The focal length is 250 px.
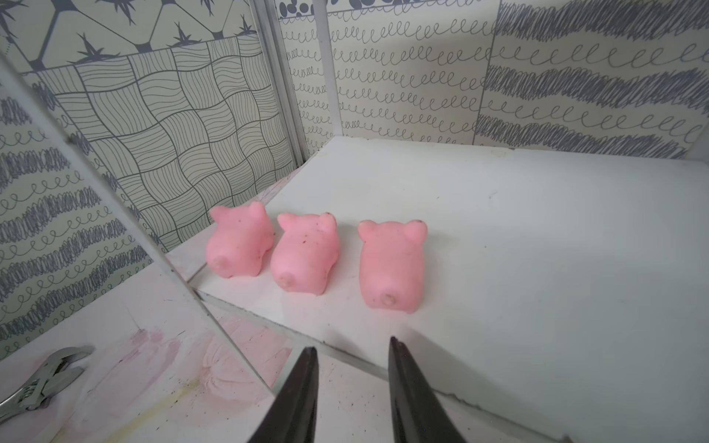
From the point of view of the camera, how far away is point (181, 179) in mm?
442

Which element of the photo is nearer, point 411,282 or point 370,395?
point 411,282

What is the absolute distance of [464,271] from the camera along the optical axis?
0.416 feet

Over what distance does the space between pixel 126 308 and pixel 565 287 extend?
0.472 m

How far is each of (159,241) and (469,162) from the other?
510 mm

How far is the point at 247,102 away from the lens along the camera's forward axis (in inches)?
19.55

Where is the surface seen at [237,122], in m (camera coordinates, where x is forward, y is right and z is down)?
(0.493, -0.226, -0.175)

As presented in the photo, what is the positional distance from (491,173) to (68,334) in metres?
0.515

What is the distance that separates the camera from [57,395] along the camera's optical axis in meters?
0.263

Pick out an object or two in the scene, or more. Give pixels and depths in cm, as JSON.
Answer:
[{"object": "rack", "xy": [537, 249], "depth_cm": 13.2}]

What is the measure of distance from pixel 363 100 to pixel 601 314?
422mm

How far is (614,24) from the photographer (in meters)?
0.232

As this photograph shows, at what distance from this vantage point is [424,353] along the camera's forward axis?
3.94 inches

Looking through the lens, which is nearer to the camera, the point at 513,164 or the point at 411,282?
the point at 411,282

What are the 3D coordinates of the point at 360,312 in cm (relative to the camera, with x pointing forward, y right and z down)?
(11.7, 0.5, 4.2)

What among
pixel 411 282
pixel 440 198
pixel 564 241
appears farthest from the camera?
pixel 440 198

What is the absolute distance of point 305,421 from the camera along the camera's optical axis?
0.074 m

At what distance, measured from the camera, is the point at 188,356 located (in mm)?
280
